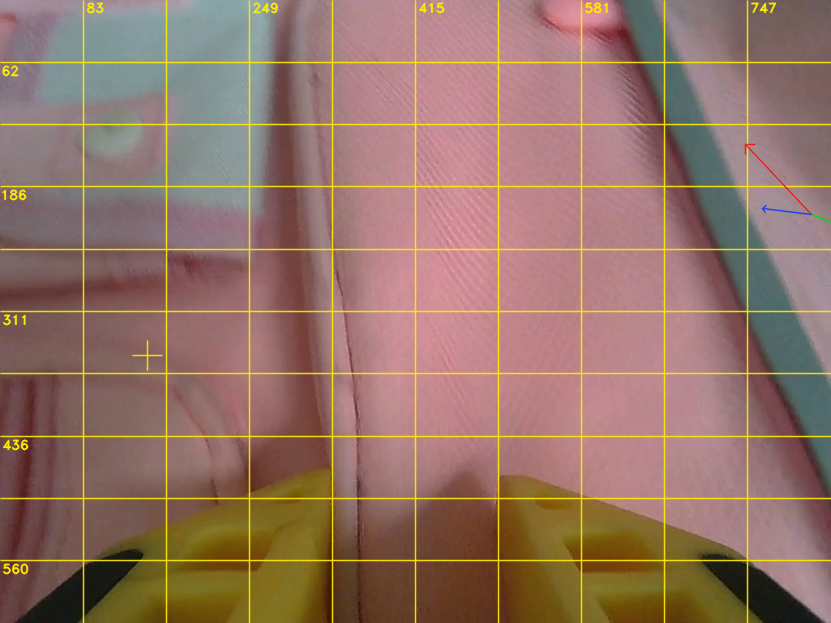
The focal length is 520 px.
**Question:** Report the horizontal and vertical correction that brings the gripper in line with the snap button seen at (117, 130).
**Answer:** left by 7.5 cm / up by 5.7 cm

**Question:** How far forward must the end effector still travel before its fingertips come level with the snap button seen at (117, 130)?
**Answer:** 6.4 cm

